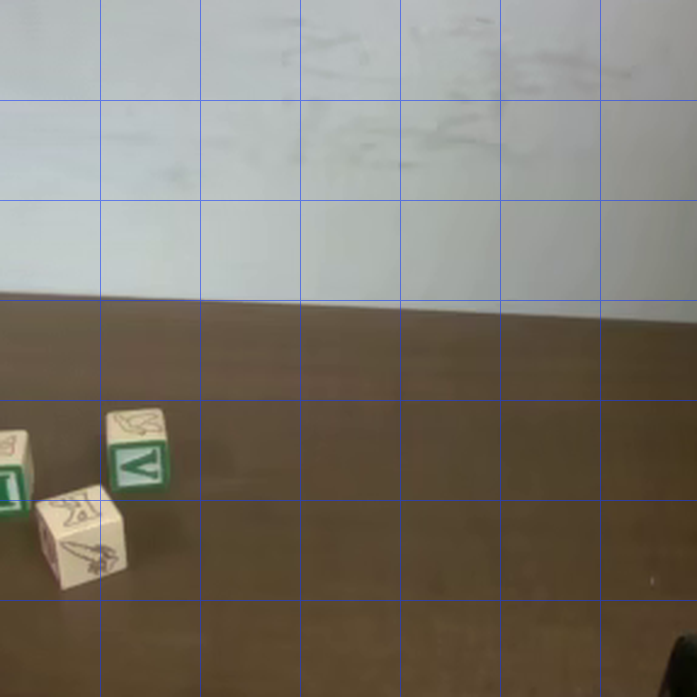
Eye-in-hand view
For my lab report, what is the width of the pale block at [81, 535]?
roughly 37mm
